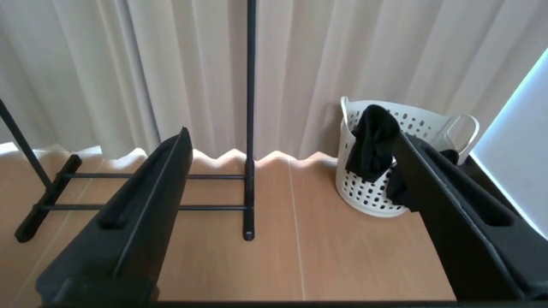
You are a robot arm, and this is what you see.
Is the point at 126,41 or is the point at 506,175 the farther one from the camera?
The point at 506,175 is farther.

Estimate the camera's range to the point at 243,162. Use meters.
Approximately 1.274 meters.

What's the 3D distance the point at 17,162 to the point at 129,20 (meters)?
The distance is about 0.880 meters.

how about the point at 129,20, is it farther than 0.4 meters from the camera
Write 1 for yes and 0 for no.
1

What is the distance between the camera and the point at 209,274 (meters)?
Roughly 0.871 meters from the viewpoint.

